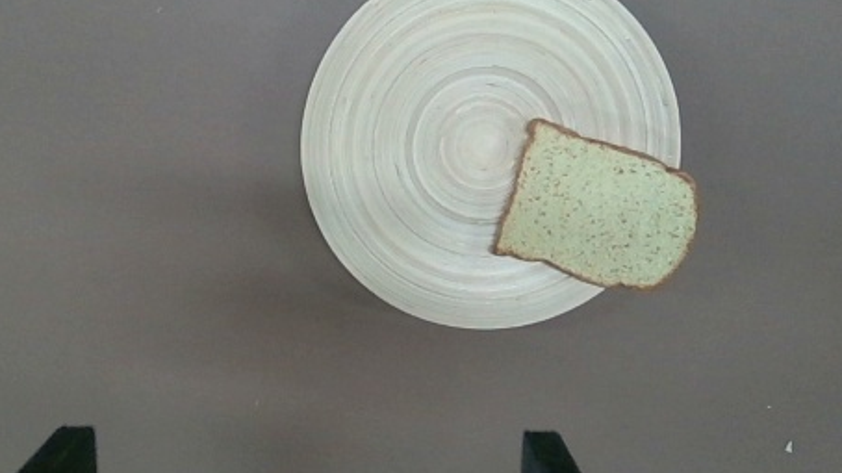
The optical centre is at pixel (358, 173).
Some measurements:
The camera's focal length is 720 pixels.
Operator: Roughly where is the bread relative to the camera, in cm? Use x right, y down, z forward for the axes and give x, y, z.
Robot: (18.7, 2.8, 55.9)
